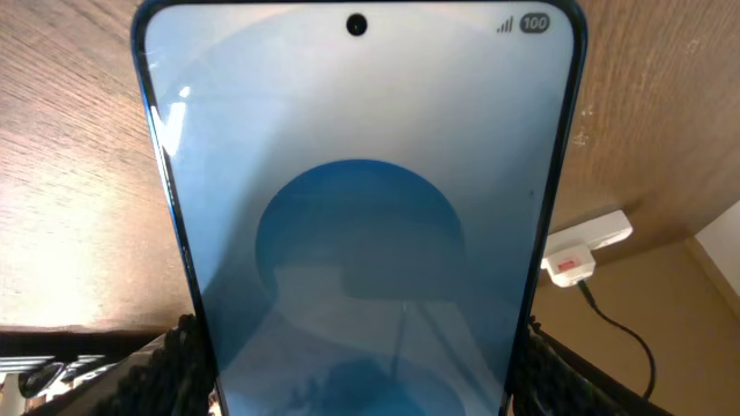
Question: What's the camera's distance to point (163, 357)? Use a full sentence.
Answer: The range from the camera to point (163, 357) is 2.9 in.

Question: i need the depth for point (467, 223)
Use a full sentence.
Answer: Seen from the camera, point (467, 223) lies at a depth of 3.0 in.

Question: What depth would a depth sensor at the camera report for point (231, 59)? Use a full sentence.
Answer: Looking through the camera, point (231, 59) is about 2.5 in away.

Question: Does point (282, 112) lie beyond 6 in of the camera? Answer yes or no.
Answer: no

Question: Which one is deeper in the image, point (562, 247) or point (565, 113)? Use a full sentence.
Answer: Comparing point (562, 247) and point (565, 113), the more distant object is point (562, 247).

